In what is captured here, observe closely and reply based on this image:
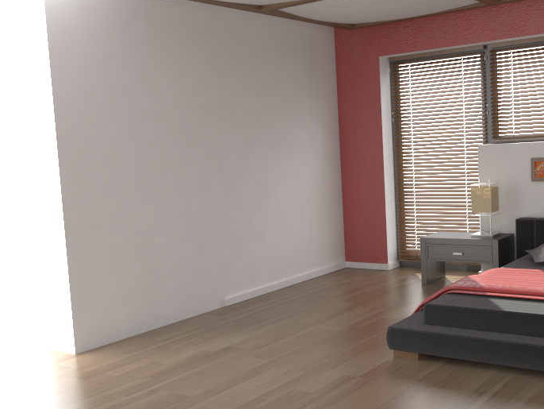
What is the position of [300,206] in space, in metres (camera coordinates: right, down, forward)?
(0.28, 0.02, 6.69)

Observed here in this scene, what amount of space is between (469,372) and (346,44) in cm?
411

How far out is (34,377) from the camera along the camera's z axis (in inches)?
166

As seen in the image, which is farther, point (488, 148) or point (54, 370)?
point (488, 148)

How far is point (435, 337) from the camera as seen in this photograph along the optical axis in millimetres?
3972

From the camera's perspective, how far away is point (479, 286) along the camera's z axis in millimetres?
4344

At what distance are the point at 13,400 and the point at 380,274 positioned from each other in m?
3.89

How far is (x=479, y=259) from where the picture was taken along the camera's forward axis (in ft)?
19.3

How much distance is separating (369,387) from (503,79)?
376cm

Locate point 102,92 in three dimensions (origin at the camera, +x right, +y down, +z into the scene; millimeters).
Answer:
(-1155, -762, 4829)

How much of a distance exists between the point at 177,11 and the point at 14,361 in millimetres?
2785

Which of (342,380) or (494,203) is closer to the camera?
(342,380)

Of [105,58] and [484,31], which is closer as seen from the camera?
[105,58]

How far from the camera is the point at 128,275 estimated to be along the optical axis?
16.4 feet

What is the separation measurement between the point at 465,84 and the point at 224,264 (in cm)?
282

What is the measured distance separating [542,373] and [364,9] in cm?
314

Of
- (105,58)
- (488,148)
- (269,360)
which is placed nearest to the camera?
(269,360)

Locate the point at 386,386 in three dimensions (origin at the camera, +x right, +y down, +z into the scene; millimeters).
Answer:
(604, 958, 3684)

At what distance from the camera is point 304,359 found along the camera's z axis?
4.24 metres

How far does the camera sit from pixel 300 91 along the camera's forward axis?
6.67m

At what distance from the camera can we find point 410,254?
7.05 meters

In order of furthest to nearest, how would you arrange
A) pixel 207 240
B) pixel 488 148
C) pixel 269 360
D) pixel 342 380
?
pixel 488 148 > pixel 207 240 > pixel 269 360 > pixel 342 380

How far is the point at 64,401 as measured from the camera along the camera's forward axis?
376 cm
